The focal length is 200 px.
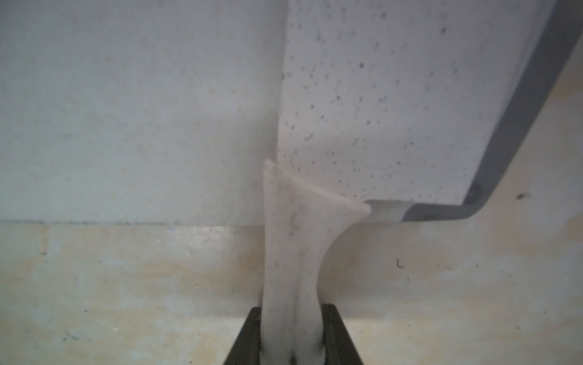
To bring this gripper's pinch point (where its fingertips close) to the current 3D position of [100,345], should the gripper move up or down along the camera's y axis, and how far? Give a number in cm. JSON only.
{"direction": "down", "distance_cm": 2.3}

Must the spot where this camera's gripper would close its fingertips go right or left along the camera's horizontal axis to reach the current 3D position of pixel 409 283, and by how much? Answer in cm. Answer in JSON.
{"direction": "right", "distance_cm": 5.3}

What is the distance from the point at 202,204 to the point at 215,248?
22 mm

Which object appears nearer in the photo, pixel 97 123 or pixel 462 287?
pixel 97 123

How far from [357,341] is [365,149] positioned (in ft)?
0.30

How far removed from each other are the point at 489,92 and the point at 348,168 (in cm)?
4.4

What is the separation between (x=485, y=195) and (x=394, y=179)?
0.124 ft

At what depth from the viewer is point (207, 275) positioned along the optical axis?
0.09 meters

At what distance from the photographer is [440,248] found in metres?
0.09

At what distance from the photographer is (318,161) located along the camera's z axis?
6.4cm

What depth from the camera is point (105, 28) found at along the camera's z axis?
5.2 cm

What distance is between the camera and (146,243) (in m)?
0.08

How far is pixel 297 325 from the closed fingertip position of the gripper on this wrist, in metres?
0.02

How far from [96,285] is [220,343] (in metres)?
0.06

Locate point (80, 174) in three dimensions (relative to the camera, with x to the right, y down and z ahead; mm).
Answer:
(-67, -4, 65)

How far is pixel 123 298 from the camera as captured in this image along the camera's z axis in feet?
0.31

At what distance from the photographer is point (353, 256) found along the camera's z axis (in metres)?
0.09

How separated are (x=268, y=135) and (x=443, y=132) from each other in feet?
0.18

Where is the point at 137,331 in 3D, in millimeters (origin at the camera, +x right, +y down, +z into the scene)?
(-75, 66, 100)

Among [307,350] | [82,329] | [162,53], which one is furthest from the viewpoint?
[82,329]

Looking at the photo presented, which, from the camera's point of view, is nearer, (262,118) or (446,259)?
(262,118)

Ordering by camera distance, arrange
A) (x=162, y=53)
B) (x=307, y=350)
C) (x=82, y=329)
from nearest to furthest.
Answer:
(x=162, y=53) → (x=307, y=350) → (x=82, y=329)

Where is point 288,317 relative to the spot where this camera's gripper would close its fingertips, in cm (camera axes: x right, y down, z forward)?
(-0.1, -0.8, -2.3)

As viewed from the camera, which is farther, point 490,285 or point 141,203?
point 490,285

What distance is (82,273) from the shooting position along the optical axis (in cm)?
8.8

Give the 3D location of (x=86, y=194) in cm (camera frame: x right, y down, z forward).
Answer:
(-6.8, 0.2, 6.9)

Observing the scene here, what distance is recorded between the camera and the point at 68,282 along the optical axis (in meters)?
0.09
